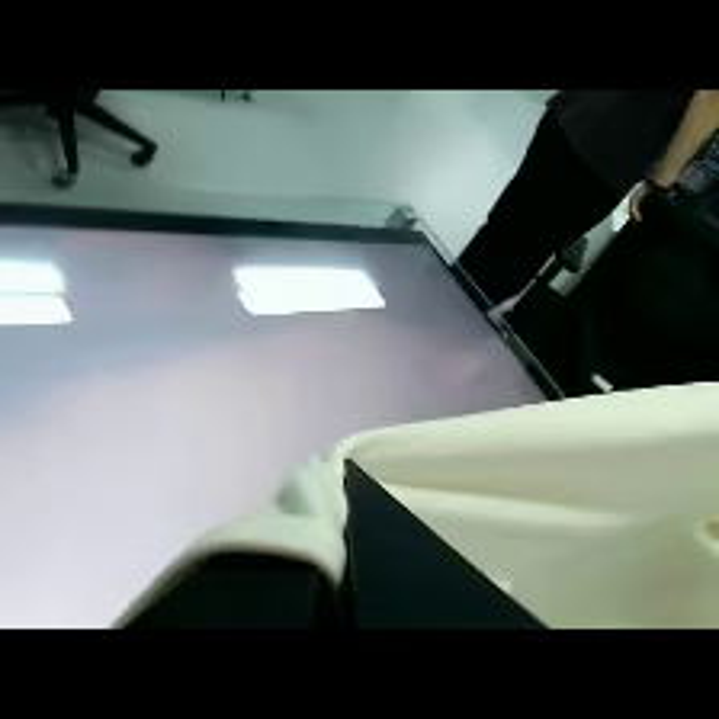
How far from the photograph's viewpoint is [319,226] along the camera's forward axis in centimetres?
134.1

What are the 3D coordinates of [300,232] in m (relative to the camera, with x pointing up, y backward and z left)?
(0.233, -1.300, 0.060)

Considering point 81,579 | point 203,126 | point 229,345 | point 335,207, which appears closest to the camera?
point 81,579

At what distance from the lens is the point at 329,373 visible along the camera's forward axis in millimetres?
1088

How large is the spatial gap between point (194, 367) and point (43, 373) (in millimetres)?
187

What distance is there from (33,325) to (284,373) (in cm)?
32.3

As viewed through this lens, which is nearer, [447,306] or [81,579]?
[81,579]

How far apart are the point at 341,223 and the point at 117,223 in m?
0.46

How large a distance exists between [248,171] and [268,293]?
166.1 centimetres

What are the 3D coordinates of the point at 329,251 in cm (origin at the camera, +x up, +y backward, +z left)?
(20.3, -131.3, 1.1)

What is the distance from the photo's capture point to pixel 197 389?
0.94 metres

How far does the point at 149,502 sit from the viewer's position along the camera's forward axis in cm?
79.0

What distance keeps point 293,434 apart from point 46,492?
0.32m

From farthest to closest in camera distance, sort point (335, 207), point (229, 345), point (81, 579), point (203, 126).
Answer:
point (203, 126)
point (335, 207)
point (229, 345)
point (81, 579)

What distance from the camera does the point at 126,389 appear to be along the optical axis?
2.899ft

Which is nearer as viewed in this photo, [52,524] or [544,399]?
[52,524]

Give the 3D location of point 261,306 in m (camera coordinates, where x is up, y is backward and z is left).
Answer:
(0.093, -1.117, 0.107)

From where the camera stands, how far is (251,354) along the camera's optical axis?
1032mm

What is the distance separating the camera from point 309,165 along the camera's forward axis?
115.77 inches

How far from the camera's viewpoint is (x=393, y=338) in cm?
123.2

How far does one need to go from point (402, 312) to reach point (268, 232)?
0.26 meters

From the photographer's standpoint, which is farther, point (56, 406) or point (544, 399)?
point (544, 399)

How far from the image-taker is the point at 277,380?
3.362ft
